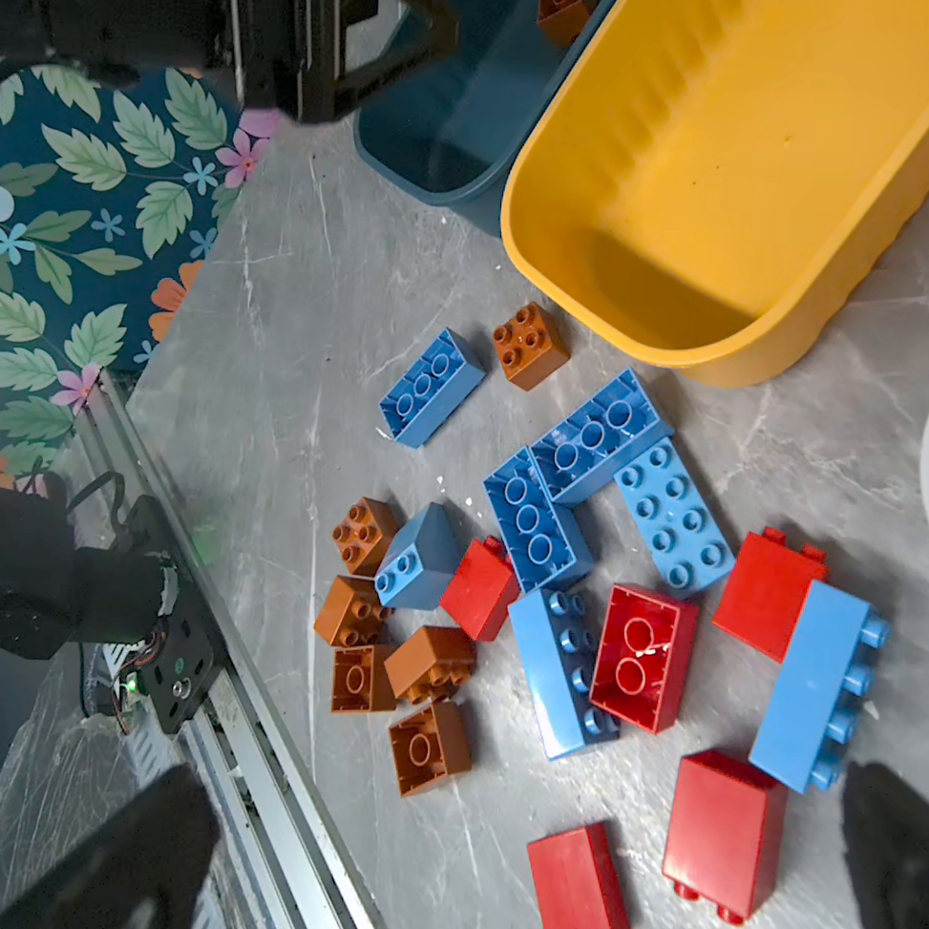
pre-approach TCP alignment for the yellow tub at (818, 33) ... Right by 0.146 m; up by 0.111 m
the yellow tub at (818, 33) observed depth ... 0.307 m
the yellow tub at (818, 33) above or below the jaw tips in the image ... Above
